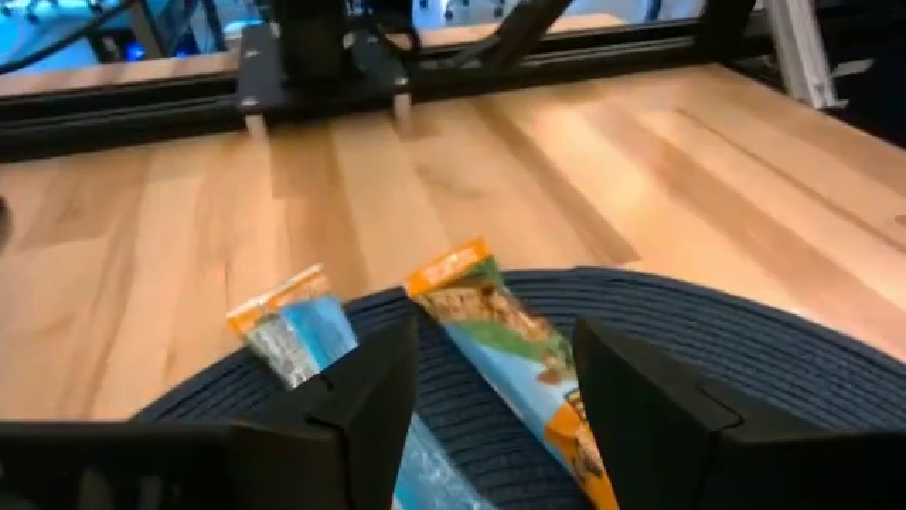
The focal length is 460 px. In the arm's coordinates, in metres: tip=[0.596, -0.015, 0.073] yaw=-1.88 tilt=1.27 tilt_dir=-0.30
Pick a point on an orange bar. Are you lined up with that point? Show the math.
Orange bar: pixel (513, 344)
Going straight down, the gripper lands at: (496, 474)
Error right in the image ≈ 0.008 m
Error up in the image ≈ 0.036 m
Image right, in the arm's axes = (cos(yaw), sin(yaw)) = (cos(-1.88), sin(-1.88)) = (-0.304, -0.953)
Image up, in the arm's axes = (-sin(yaw), cos(yaw)) = (0.953, -0.304)
Move = error right × image right + error up × image up = 0.008 × (-0.304, -0.953) + 0.036 × (0.953, -0.304) = (0.032, -0.019) m
New position = tip + move = (0.596, -0.015) + (0.032, -0.019) = (0.628, -0.034) m
Length of the move = √(0.032² + (-0.019)²) = 0.037 m
Lined up (within 0.02 m)? 0.037 ≥ 0.02, so no
